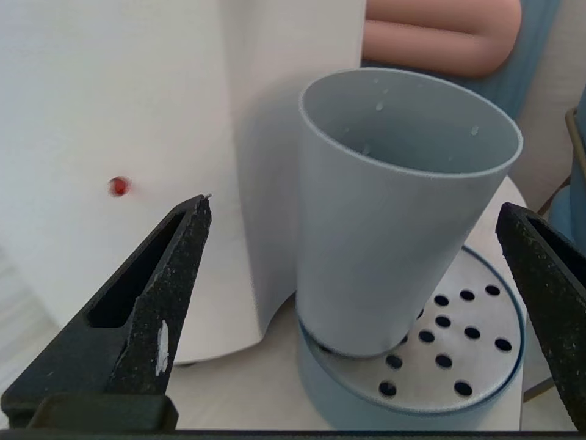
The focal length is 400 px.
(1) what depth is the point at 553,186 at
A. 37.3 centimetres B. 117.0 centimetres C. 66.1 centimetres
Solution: B.
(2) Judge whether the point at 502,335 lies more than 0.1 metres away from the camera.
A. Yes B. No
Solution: A.
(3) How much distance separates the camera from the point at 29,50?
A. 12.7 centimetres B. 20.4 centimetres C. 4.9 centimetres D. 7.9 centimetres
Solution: A.
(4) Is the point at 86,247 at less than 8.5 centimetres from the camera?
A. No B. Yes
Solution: A.
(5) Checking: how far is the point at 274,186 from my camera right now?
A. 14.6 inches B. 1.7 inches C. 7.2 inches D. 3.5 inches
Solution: C.
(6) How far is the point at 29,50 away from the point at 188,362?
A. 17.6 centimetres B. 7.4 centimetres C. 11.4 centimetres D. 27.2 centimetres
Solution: A.
